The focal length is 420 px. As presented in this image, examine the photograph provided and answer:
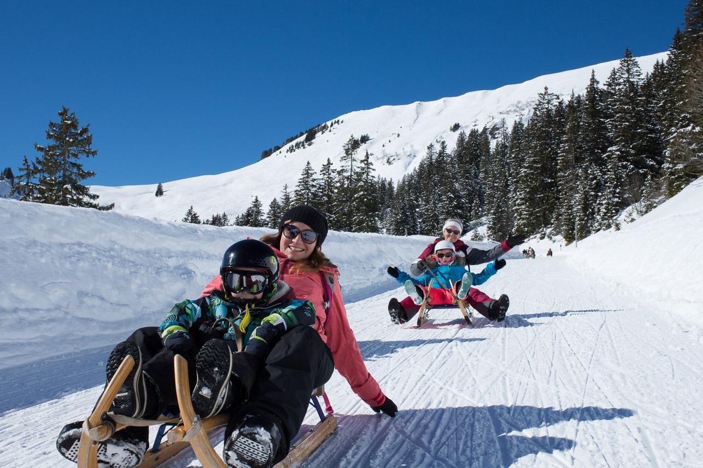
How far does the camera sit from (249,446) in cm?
161

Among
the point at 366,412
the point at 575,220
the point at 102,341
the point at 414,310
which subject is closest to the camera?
the point at 366,412

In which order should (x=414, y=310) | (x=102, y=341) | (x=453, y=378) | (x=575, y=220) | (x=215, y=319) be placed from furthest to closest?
(x=575, y=220) → (x=414, y=310) → (x=102, y=341) → (x=453, y=378) → (x=215, y=319)

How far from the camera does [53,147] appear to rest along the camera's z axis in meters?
23.1

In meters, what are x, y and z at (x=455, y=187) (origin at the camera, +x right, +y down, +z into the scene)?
(14.67, -6.71, 60.51)

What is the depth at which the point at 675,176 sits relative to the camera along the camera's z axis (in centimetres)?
2872

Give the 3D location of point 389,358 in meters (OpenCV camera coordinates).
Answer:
(0.40, 1.32, 4.56)

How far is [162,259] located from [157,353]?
586 centimetres

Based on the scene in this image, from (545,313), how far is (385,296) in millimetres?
3751

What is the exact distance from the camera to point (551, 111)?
62.4 m

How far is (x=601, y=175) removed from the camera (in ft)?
142

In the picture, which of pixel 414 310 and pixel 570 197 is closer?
pixel 414 310

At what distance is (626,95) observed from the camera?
4256cm

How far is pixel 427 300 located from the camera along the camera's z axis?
21.1ft

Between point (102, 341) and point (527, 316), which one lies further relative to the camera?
point (527, 316)

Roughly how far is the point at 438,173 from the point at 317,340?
79897mm

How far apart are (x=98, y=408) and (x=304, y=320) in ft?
3.12

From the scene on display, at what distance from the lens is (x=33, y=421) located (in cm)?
297

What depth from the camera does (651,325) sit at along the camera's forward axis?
5.53 meters

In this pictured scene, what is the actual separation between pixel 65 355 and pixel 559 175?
52.2 m

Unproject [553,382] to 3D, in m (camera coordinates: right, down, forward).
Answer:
(1.64, 1.21, 3.56)

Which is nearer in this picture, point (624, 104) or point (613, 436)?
point (613, 436)

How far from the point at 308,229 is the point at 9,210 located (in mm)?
4921
